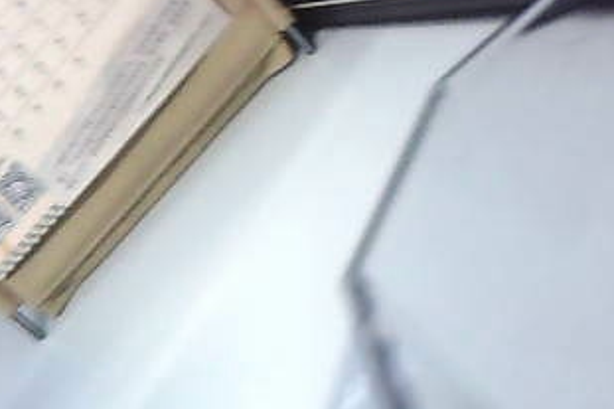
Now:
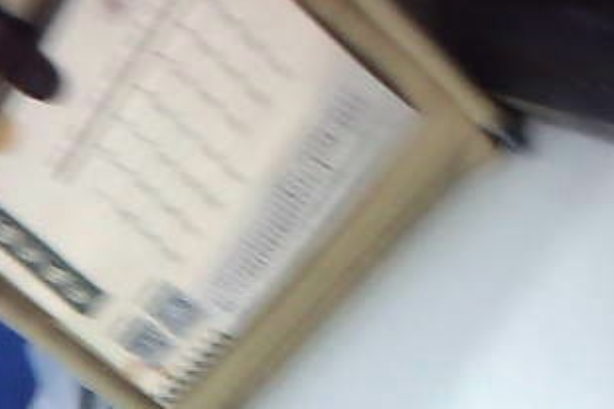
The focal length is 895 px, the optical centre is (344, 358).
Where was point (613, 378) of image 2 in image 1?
[373, 161]
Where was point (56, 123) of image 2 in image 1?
out of view
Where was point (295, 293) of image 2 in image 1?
[128, 174]
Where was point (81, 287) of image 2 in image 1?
out of view
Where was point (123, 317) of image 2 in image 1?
out of view
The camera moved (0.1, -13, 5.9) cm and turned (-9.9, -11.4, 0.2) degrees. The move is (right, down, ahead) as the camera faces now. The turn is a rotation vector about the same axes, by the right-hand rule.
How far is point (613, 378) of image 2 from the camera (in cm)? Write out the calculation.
Match in image 1: (373, 161)
Lens distortion: small
Without the rotation = (373, 161) rotated by (9.9, 11.4, -0.2) degrees = (561, -18)
Parallax in y = -18 − 378 = -396 px
Pixels from centre = -18 − 358 = -376 px
Depth = (focal length × move down − pixels from centre × move ahead) ÷ parallax = (895 × (-13) − (-376) × 5.9) ÷ (-396) = (-11635 − (-2218.4)) ÷ (-396) = -9416.6 ÷ (-396) = 23.8 cm
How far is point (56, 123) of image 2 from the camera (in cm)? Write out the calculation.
Match in image 1: out of view, so can't triangulate
Estimated depth ≈ 32.4 cm
